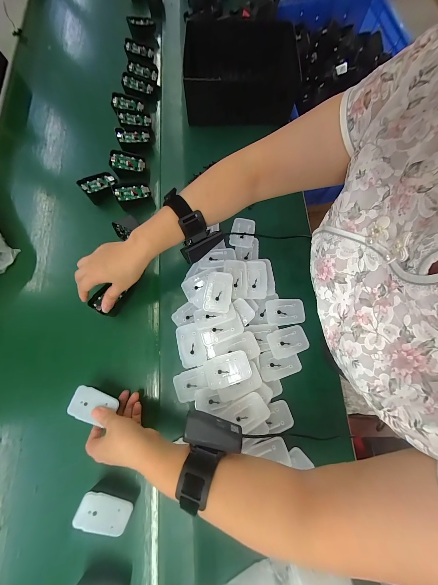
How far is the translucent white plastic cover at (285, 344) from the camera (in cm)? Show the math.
Edges: (269, 349), (305, 335)
Actual size ≈ 6.5 cm
Apparent size = √((305 − 269)² + (349 − 335)²) = 39 px
Focal length ≈ 220 px
Depth = focal length × actual size ÷ apparent size = 220 × 6.5 ÷ 39 = 36.7 cm
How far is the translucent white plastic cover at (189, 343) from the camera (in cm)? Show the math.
Edges: (184, 325), (196, 366)
Actual size ≈ 7.3 cm
Apparent size = √((196 − 184)² + (366 − 325)²) = 43 px
Depth = focal length × actual size ÷ apparent size = 220 × 7.3 ÷ 43 = 37.3 cm
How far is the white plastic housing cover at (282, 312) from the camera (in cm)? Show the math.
Edges: (265, 312), (304, 312)
Actual size ≈ 6.8 cm
Apparent size = 304 − 265 = 39 px
Depth = focal length × actual size ÷ apparent size = 220 × 6.8 ÷ 39 = 38.4 cm
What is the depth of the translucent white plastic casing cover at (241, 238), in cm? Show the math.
Edges: (242, 218), (242, 247)
Actual size ≈ 5.9 cm
Apparent size = 247 − 218 = 29 px
Depth = focal length × actual size ÷ apparent size = 220 × 5.9 ÷ 29 = 44.8 cm
